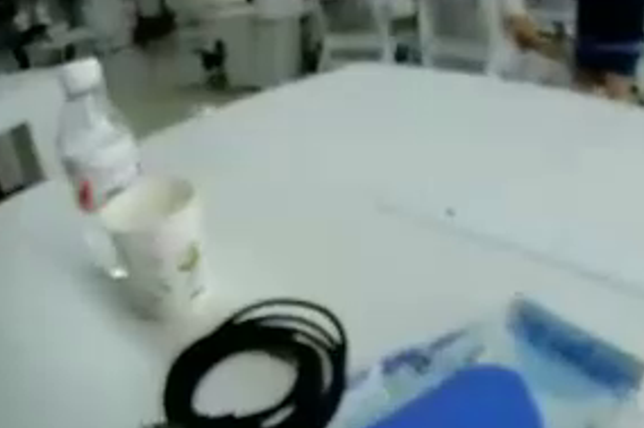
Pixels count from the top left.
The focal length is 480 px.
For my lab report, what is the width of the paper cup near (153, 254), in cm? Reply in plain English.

The span of the paper cup near (153, 254) from edge to edge is 5.6cm.

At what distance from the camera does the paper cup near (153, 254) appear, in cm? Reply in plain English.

The camera sees the paper cup near (153, 254) at a depth of 29.5cm.

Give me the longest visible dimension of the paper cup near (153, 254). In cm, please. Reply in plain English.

The longest visible dimension of the paper cup near (153, 254) is 10.0cm.

